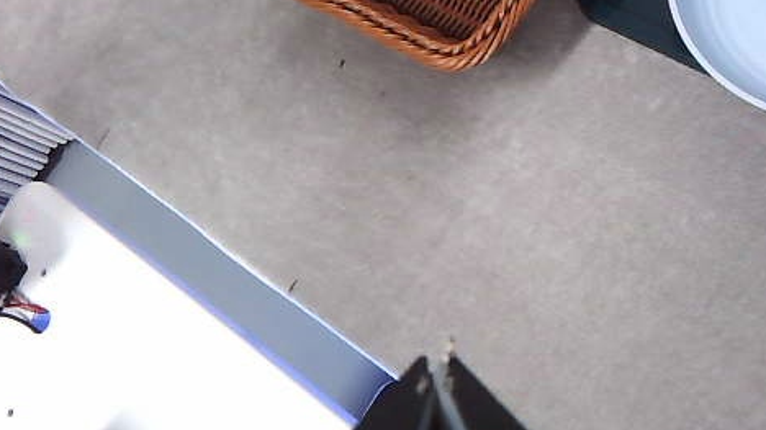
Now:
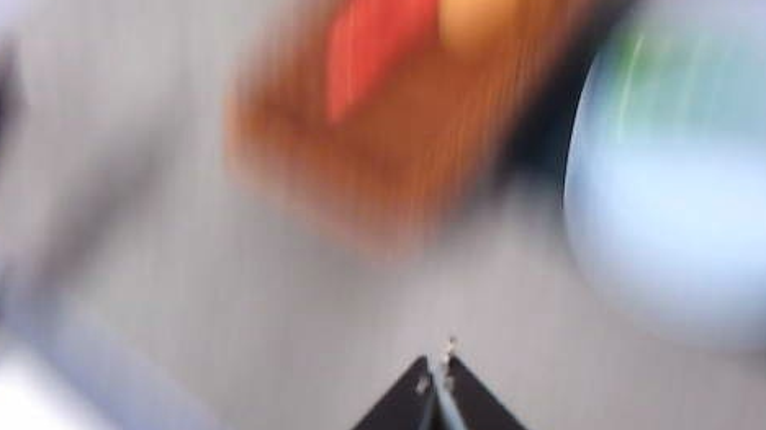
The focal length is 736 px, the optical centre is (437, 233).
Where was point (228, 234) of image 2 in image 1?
[274, 82]
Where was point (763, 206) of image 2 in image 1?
out of view
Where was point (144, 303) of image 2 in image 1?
[197, 160]
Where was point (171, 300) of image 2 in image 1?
[223, 156]
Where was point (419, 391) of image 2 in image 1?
on the gripper
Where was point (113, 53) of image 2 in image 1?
out of view
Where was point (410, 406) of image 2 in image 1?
on the gripper
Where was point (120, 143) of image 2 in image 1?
out of view
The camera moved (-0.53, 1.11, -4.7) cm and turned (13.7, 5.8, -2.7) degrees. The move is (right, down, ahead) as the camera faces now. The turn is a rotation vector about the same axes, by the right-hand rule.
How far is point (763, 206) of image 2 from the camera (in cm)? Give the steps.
In image 1: out of view, so can't triangulate
Estimated depth ≈ 45.8 cm
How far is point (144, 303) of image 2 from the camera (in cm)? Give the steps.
In image 1: (197, 160)
Lens distortion: small
With the camera's turn undone = (197, 160) rotated by (-13.7, -5.8, 2.7) degrees = (110, 324)
Shift in x = 110 - 144 = -34 px
Pixels from centre = 110 - 437 = -327 px
Depth = (focal length · move right - pixels from centre · move ahead) / shift = (736 · (-0.53) - (-327) · (-4.7)) / (-34) = (-390.08 - 1536.9) / (-34) = -1926.98 / (-34) = 56.7 cm
